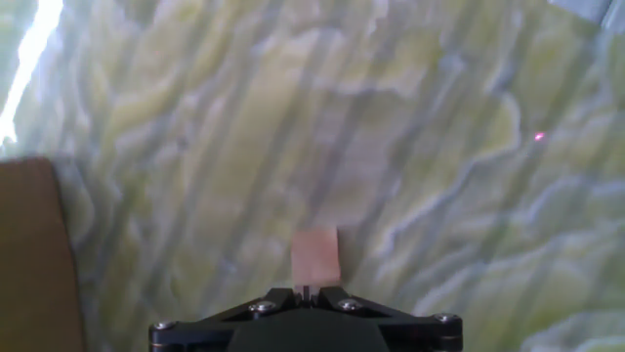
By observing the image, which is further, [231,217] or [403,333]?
[231,217]

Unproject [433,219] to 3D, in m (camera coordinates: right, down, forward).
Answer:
(0.077, 0.031, 0.287)

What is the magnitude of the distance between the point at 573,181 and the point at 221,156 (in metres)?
0.227

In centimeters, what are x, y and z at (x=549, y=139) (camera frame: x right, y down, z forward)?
(14.9, -2.1, 28.2)

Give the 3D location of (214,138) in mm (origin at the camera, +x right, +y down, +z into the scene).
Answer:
(-66, -22, 289)

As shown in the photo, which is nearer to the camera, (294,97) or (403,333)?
(403,333)

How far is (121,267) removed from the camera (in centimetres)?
29.5

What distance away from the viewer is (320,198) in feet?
0.947

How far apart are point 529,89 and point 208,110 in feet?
0.675

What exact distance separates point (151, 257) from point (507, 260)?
233 millimetres

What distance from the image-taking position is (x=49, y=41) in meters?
0.288

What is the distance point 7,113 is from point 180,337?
260 mm

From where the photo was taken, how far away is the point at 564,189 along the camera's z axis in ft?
0.929

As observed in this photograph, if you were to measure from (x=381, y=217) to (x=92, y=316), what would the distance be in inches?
8.05

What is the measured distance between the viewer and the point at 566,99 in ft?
0.918

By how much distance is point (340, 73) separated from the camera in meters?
0.284

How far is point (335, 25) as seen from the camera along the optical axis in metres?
0.282

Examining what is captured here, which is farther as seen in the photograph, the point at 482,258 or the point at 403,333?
the point at 482,258

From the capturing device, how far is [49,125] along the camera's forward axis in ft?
0.955

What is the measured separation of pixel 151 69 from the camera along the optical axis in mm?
287

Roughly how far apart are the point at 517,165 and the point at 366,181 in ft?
0.315
